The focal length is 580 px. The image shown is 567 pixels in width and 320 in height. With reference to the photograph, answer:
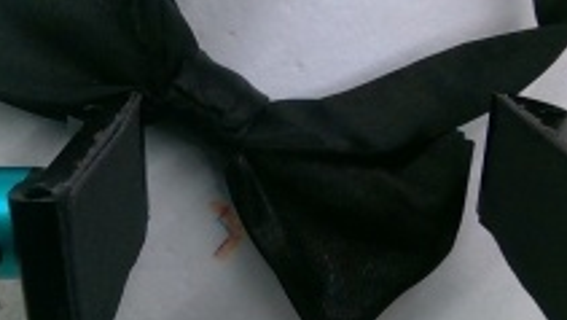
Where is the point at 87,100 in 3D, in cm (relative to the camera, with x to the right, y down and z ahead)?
(-3.3, -1.0, 9.7)

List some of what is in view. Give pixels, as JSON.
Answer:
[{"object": "bow tie", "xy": [92, 12]}]

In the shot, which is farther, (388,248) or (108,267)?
(388,248)

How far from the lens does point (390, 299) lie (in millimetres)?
106

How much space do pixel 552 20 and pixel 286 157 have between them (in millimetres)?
68

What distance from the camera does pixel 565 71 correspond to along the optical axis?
0.131 meters

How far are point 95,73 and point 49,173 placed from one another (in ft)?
0.110

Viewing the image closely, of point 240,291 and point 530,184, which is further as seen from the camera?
point 240,291

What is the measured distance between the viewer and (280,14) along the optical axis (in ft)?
0.382

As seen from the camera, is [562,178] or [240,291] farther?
[240,291]

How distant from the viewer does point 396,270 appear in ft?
0.340

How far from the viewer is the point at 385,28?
0.122 meters

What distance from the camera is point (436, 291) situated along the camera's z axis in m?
0.120

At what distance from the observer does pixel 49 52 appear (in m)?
0.095

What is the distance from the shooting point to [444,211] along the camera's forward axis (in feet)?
0.306

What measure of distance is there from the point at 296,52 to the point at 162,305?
55mm

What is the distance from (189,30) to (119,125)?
25mm

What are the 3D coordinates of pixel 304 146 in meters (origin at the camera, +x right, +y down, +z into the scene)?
(0.004, -0.002, 0.100)
